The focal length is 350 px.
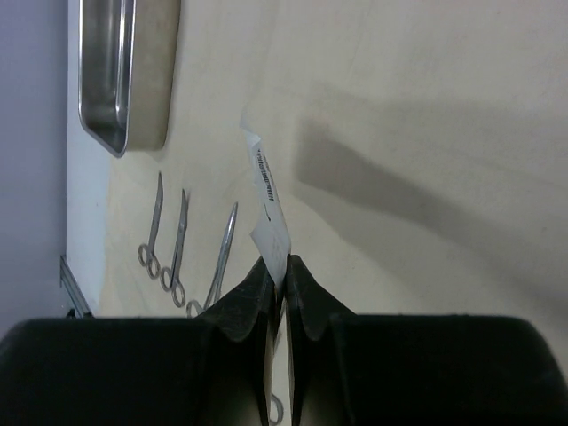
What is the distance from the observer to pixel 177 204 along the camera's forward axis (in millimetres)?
362

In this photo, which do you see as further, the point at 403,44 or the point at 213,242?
the point at 213,242

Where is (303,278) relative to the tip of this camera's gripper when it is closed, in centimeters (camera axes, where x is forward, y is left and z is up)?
(-4.0, -1.0, -0.2)

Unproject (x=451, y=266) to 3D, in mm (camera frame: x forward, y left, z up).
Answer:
(168, -82, -27)

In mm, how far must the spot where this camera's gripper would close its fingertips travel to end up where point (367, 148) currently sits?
87

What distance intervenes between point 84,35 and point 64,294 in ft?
2.10

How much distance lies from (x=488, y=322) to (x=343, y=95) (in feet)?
0.61

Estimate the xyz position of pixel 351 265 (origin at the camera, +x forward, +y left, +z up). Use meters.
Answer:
(0.210, -0.042, -0.032)

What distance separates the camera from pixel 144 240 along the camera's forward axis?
43.3 centimetres

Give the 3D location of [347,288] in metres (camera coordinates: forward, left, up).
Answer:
(0.214, -0.040, -0.047)

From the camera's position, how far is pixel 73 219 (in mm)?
692

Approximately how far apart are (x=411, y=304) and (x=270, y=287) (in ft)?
0.36

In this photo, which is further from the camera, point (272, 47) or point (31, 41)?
point (31, 41)

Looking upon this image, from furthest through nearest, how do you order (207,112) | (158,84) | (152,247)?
(152,247) → (158,84) → (207,112)

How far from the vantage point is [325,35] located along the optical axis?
0.21 m

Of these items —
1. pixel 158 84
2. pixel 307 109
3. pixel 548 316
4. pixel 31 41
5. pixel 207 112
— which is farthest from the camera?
pixel 31 41

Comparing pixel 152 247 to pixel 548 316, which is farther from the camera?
pixel 152 247

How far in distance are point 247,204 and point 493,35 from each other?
0.19 metres

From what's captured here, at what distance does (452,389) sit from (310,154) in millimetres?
203

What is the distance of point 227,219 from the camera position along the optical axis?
29.9 centimetres

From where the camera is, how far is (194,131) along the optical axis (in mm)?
323

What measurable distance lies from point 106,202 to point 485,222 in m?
0.50

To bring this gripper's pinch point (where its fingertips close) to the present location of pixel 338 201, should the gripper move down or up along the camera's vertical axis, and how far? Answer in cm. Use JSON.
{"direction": "up", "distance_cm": 2.5}

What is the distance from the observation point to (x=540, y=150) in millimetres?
138

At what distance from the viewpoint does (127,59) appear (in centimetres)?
41.9

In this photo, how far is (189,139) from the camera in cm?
33.1

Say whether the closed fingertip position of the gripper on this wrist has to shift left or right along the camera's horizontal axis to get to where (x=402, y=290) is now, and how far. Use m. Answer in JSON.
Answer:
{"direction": "right", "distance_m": 0.068}
